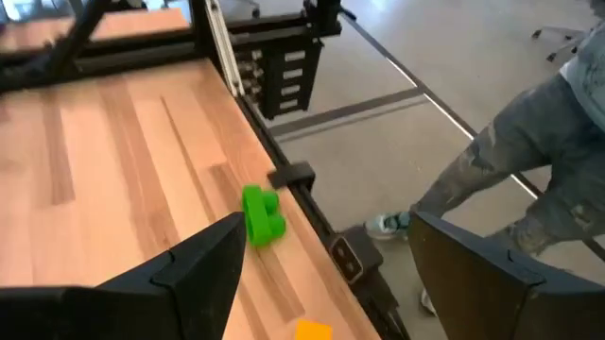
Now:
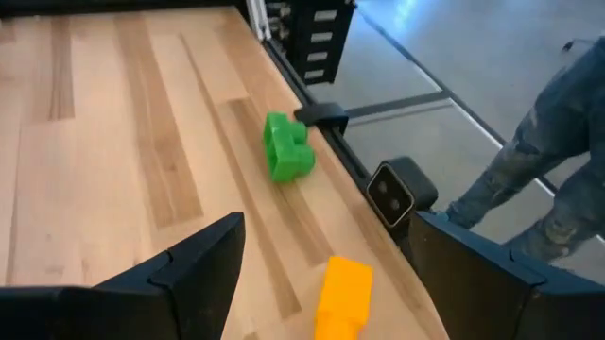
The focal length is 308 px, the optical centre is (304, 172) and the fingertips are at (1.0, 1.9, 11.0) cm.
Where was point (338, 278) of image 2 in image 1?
out of view
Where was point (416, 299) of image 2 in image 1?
out of view
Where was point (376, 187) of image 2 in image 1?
[336, 250]
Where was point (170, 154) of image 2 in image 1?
[162, 228]
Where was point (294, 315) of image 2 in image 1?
out of view
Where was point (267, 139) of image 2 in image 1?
[244, 210]
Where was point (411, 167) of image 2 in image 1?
[364, 237]
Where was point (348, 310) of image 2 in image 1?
out of view
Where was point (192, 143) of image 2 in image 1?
[180, 214]
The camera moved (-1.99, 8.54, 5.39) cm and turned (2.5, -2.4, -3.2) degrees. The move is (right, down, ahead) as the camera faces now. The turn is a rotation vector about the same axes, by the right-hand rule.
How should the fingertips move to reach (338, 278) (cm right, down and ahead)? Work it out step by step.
Match in image 1: out of view, so can't triangulate
Depth by eye ≈ 20.4 cm
Right of the camera = (x - centre x) · depth / focal length = (338 - 304) · 20.4 / 308 = 2.3 cm
Down from the camera = (y - centre y) · depth / focal length = (278 - 172) · 20.4 / 308 = 7.0 cm
Offset = (right, down, depth) - fingertips = (2.3, 7.0, 20.4) - (1.0, 1.9, 11.0) = (1.3, 5.1, 9.4) cm
Would the fingertips close on that exact spot? no
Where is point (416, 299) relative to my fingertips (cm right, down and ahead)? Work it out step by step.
Match in image 1: out of view, so can't triangulate
Depth by eye ≈ 23.4 cm
Right of the camera ≈ 8.6 cm
Down from the camera ≈ 9.8 cm
Offset = (right, down, depth) - fingertips = (8.6, 9.8, 23.4) - (1.0, 1.9, 11.0) = (7.6, 7.9, 12.4) cm
Would the fingertips close on that exact spot? no
